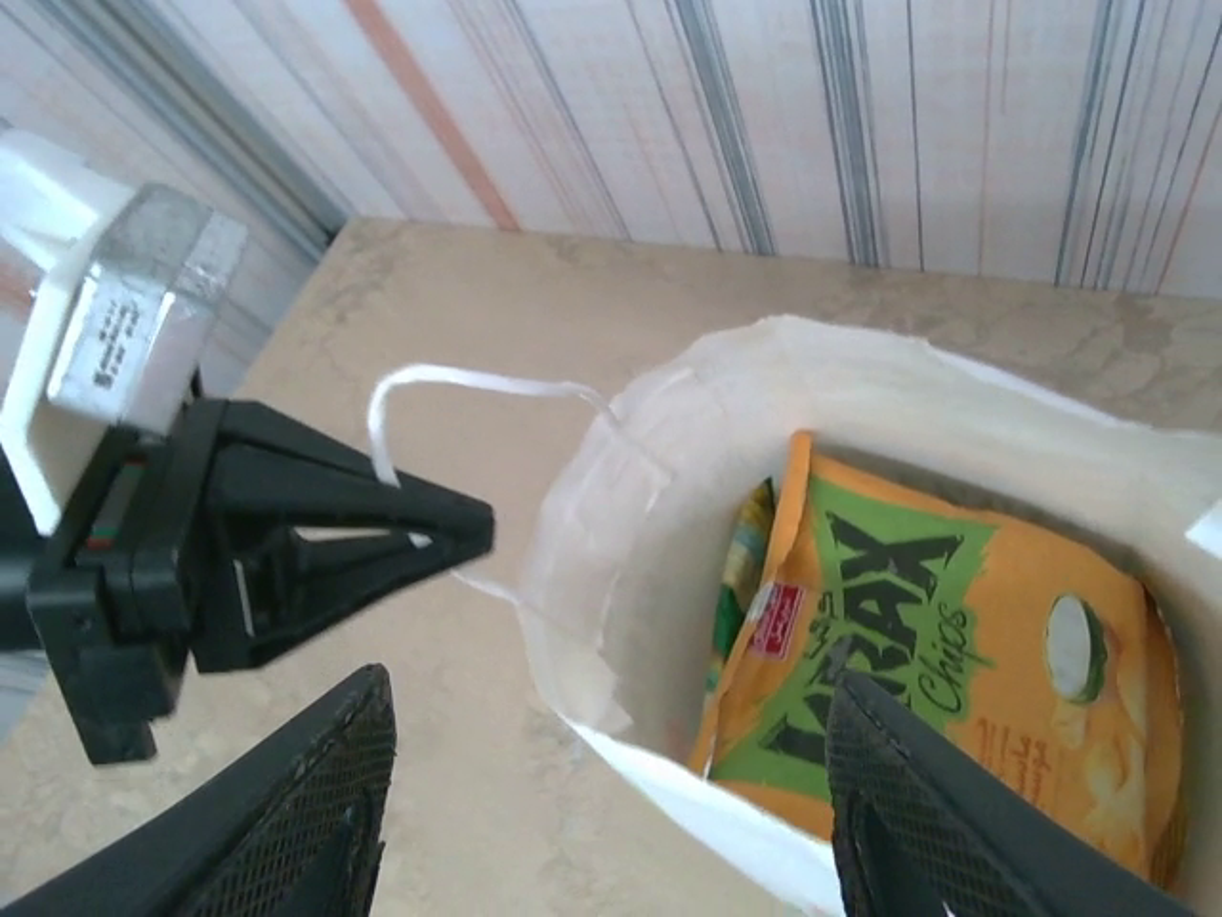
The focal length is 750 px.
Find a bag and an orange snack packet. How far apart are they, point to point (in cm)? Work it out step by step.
Bag: pixel (634, 482), depth ~ 29.6 cm
Orange snack packet: pixel (1003, 631), depth ~ 27.0 cm
Offset in the image plane ~ 14.3 cm
Depth offset = 29.6 - 27.0 = 2.6 cm
Distance = sqrt(offset in the image plane**2 + depth offset**2) = sqrt(14.3**2 + 2.6**2) = 14.5 cm
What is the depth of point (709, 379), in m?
0.28
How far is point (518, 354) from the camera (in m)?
0.66
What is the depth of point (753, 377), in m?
0.29
